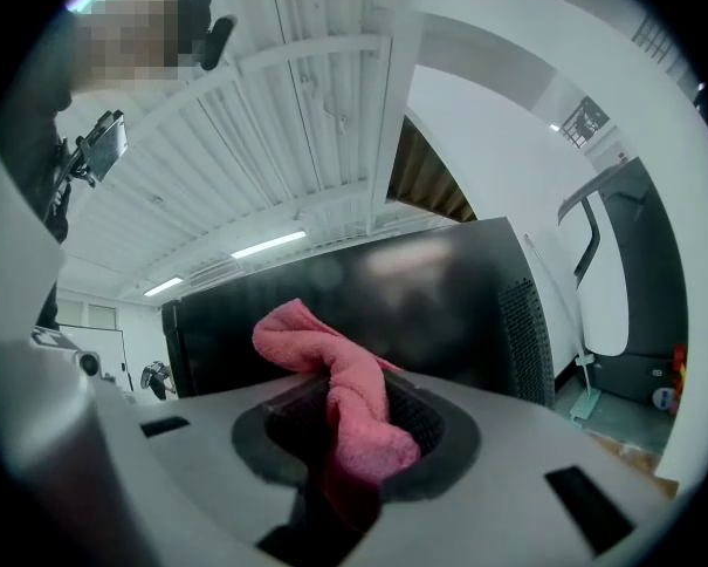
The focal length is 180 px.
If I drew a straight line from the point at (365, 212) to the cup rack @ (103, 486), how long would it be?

no cup rack in this image

For my depth test, please say which of the point at (290, 177) and the point at (272, 217) is the farther object.

the point at (272, 217)

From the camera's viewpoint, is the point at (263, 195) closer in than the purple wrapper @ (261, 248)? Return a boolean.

purple wrapper not visible

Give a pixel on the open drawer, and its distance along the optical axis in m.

not in this picture

Under 0.059 m from the camera, the pink cloth @ (341, 391)? Return a boolean.

false

